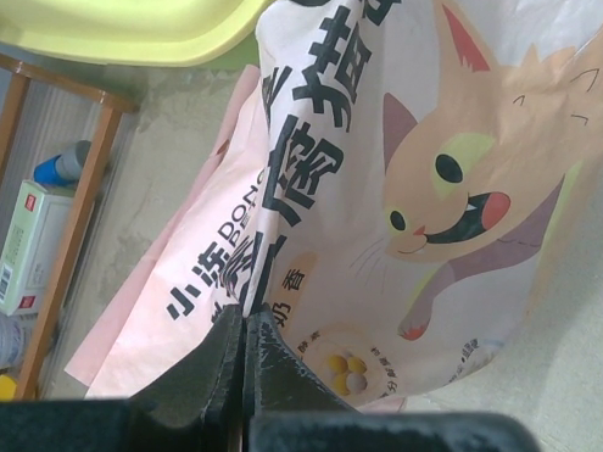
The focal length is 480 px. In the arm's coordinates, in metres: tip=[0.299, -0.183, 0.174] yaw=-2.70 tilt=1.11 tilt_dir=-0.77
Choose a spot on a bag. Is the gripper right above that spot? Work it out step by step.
Bag: pixel (396, 193)
Spot straight below the gripper: (410, 313)
Error right in the image ~ 0.037 m, ignoring height (the point only appears left of the landing spot because of the viewpoint)
Error up in the image ~ 0.041 m
Image right, in the arm's axes = (cos(yaw), sin(yaw)) = (cos(-2.70), sin(-2.70)) = (-0.904, -0.427)
Image up, in the arm's axes = (-sin(yaw), cos(yaw)) = (0.427, -0.904)
Move = error right * image right + error up * image up = 0.037 * (-0.904, -0.427) + 0.041 * (0.427, -0.904) = (-0.016, -0.053) m
Goal = tip + move = (0.299, -0.183) + (-0.016, -0.053) = (0.283, -0.236) m
Length of the move = sqrt((-0.016)**2 + (-0.053)**2) = 0.055 m
Lined up (within 0.02 m)? 0.055 >= 0.02, so no
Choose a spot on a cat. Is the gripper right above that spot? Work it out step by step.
Cat: pixel (475, 172)
Spot straight below the gripper: (410, 313)
Error right in the image ~ 0.060 m
Error up in the image ~ 0.048 m
Image right, in the arm's axes = (cos(yaw), sin(yaw)) = (cos(-2.70), sin(-2.70)) = (-0.904, -0.427)
Image up, in the arm's axes = (-sin(yaw), cos(yaw)) = (0.427, -0.904)
Move = error right * image right + error up * image up = 0.060 * (-0.904, -0.427) + 0.048 * (0.427, -0.904) = (-0.034, -0.069) m
Goal = tip + move = (0.299, -0.183) + (-0.034, -0.069) = (0.265, -0.252) m
Length of the move = sqrt((-0.034)**2 + (-0.069)**2) = 0.077 m
Lined up (within 0.02 m)? 0.077 >= 0.02, so no
